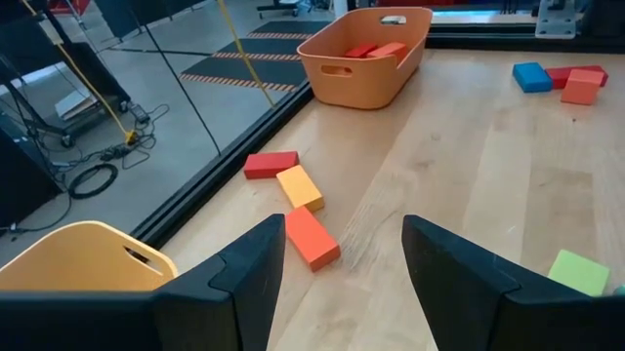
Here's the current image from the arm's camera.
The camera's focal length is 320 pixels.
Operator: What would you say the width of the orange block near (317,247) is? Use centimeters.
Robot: 2.9 centimeters
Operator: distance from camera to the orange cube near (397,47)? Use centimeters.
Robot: 50.6 centimeters
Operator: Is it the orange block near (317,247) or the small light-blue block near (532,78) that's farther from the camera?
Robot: the small light-blue block
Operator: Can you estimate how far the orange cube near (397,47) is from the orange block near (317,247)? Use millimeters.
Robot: 384 millimeters
